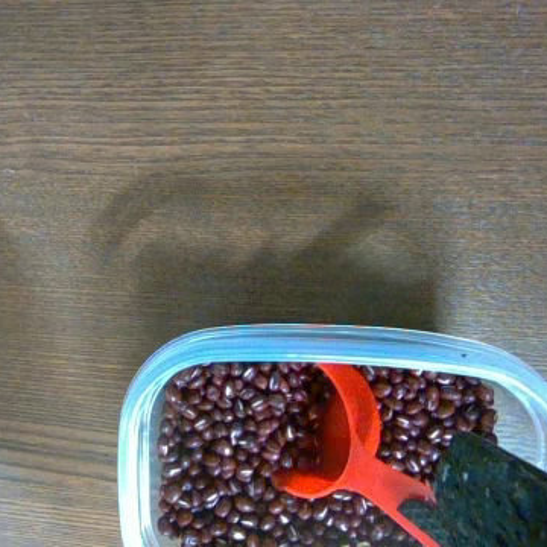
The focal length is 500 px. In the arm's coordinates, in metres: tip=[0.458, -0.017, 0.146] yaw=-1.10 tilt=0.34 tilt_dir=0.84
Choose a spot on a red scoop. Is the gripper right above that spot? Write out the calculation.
Red scoop: pixel (351, 455)
Spot straight below the gripper: (239, 346)
Gap right in the picture ≈ 0.042 m
Gap up in the picture ≈ -0.043 m
Picture right, in the arm's axes = (cos(yaw), sin(yaw)) = (cos(-1.10), sin(-1.10)) = (0.454, -0.891)
Picture up, in the arm's axes = (-sin(yaw), cos(yaw)) = (0.891, 0.454)
Move = gap right * picture right + gap up * picture up = 0.042 * (0.454, -0.891) + (-0.043) * (0.891, 0.454) = (-0.019, -0.057) m
Target = tip + move = (0.458, -0.017) + (-0.019, -0.057) = (0.439, -0.074) m
Length of the move = sqrt((-0.019)^2 + (-0.057)^2) = 0.060 m
Lined up (within 0.02 m)? 0.060 >= 0.02, so no
